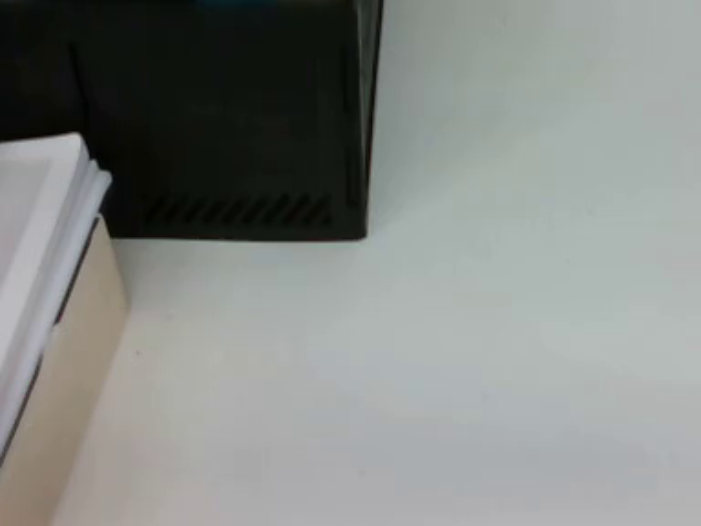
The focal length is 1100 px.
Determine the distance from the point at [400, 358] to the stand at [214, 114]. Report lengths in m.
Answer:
0.094
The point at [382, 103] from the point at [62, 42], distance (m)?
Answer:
0.145
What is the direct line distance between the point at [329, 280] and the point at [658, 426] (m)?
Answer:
0.113
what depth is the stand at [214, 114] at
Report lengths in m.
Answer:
0.342
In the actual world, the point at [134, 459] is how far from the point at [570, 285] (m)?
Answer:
0.145
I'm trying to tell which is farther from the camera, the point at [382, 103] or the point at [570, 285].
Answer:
point at [382, 103]
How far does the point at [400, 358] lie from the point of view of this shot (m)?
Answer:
0.334
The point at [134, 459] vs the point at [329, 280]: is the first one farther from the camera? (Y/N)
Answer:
N
